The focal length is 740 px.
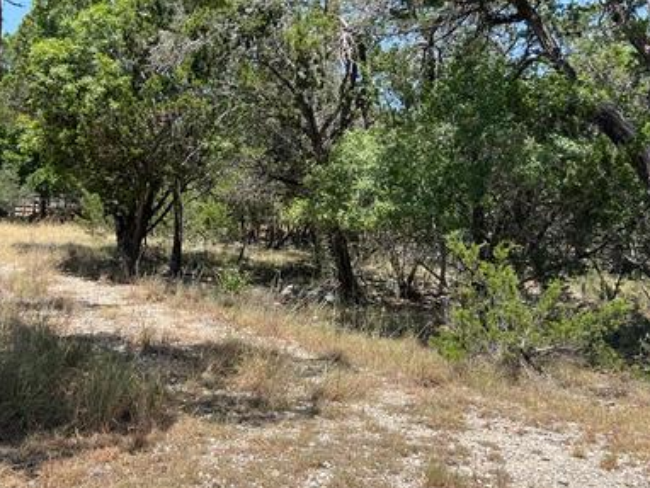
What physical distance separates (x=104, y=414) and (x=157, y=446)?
0.64 metres

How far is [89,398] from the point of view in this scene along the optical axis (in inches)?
239

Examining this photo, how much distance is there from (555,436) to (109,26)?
11.5m

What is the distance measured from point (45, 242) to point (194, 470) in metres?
16.1

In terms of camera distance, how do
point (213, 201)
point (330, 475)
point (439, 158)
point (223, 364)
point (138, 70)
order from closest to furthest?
point (330, 475)
point (223, 364)
point (439, 158)
point (138, 70)
point (213, 201)

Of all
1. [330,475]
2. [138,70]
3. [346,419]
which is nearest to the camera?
[330,475]

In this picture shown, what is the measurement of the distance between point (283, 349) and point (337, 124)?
621 centimetres

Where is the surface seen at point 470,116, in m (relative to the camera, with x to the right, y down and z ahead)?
(2.00, -1.77, 10.31)

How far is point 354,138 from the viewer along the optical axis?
40.4 feet

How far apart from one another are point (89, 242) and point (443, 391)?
1546 cm

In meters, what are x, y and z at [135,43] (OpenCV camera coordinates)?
(-3.85, -4.07, 14.52)

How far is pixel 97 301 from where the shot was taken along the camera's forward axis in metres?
12.0

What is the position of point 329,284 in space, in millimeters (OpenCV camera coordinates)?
(71, 825, 15372)

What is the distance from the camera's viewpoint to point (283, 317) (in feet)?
37.4

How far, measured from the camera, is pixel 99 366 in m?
6.83

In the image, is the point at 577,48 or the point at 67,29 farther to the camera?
the point at 67,29

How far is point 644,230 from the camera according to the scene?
38.9 ft

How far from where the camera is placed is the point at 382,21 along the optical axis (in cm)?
1120

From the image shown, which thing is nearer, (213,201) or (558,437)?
(558,437)

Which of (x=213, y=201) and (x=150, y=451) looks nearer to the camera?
(x=150, y=451)

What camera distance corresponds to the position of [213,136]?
604 inches

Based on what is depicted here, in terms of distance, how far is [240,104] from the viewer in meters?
14.9

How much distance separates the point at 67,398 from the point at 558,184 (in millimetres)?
7428
